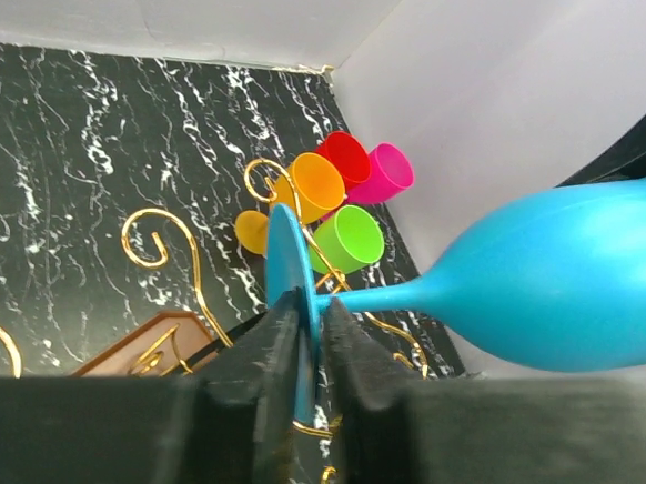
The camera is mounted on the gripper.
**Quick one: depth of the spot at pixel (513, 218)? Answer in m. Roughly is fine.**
It's 0.17 m away.

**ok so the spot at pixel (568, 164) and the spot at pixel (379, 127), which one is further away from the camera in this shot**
The spot at pixel (379, 127) is deeper.

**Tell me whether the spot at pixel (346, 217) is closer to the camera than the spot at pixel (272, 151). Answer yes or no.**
Yes

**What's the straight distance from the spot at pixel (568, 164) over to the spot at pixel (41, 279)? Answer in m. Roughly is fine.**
My estimate is 0.76 m.

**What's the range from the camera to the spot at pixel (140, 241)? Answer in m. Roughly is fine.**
The depth is 0.56 m.

